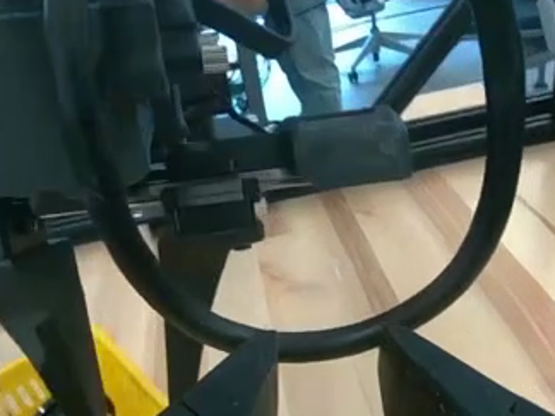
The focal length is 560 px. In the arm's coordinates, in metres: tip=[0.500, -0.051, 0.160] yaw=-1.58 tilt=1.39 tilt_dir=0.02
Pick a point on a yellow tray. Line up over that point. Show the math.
Yellow tray: at (139, 401)
Spot straight below the gripper: below the image
Offset right in the image ≈ -0.103 m
Offset up in the image ≈ 0.116 m
Image right, in the arm's axes = (cos(yaw), sin(yaw)) = (cos(-1.58), sin(-1.58)) = (-0.009, -1.000)
Image up, in the arm's axes = (-sin(yaw), cos(yaw)) = (1.000, -0.009)
Move = offset right × image right + offset up × image up = -0.103 × (-0.009, -1.000) + 0.116 × (1.000, -0.009) = (0.117, 0.102) m
New position = tip + move = (0.500, -0.051) + (0.117, 0.102) = (0.617, 0.051) m
Distance to move = √(0.117² + 0.102²) = 0.155 m
Lined up already (within 0.02 m)? 0.155 ≥ 0.02, so no
